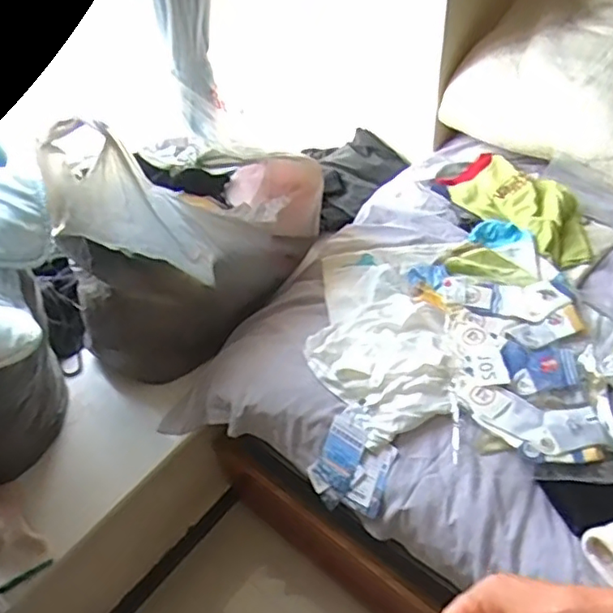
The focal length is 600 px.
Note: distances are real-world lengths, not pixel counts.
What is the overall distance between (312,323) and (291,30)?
94.3 centimetres

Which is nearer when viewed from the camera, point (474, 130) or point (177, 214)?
point (177, 214)

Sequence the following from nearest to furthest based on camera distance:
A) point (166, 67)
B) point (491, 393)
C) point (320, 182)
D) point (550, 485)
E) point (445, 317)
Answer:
point (550, 485)
point (491, 393)
point (445, 317)
point (320, 182)
point (166, 67)

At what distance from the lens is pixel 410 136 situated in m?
1.508

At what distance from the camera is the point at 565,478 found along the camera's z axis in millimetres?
837

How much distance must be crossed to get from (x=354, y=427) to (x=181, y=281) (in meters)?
0.399

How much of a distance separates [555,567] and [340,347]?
44.6 centimetres

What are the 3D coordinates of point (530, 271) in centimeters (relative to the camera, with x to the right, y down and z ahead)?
(42.3, -6.7, 113.0)

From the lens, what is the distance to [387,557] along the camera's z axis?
1.069 m

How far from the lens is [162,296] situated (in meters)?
1.086

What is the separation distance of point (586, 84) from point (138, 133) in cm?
102.4

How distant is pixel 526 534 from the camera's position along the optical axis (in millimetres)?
822

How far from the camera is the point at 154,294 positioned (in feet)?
3.543

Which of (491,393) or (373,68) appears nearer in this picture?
(491,393)

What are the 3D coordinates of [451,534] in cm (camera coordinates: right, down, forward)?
(20.4, 32.2, 84.5)

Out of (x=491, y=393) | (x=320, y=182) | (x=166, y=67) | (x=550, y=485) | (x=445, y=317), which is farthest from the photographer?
(x=166, y=67)

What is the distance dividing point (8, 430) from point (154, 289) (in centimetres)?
35.7

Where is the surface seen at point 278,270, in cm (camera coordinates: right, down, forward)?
(-5.5, -7.1, 118.6)

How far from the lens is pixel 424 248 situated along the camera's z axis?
1.184 m

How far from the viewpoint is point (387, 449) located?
2.998 feet

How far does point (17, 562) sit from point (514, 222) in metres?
1.125

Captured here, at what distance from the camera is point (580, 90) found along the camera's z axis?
1.138 metres

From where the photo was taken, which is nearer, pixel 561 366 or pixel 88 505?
pixel 561 366
